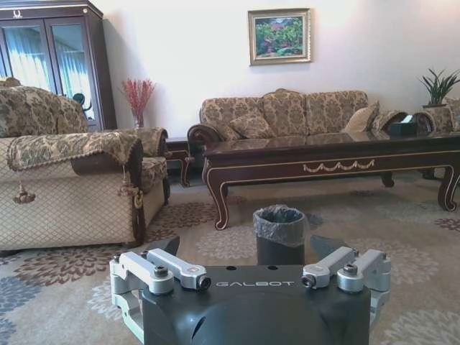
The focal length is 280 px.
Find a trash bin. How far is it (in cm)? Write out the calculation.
Location: (280, 224)
Opposite edges: (256, 235), (304, 234)
Apparent span = √((304 − 256)² + (235 − 234)²) = 48 px
True span ≈ 19.9 cm
Depth = focal length × true span / apparent span = 280 × 19.9 / 48 = 116.1 cm
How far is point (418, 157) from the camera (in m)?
1.784
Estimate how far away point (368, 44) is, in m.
3.595
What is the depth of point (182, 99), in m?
3.674
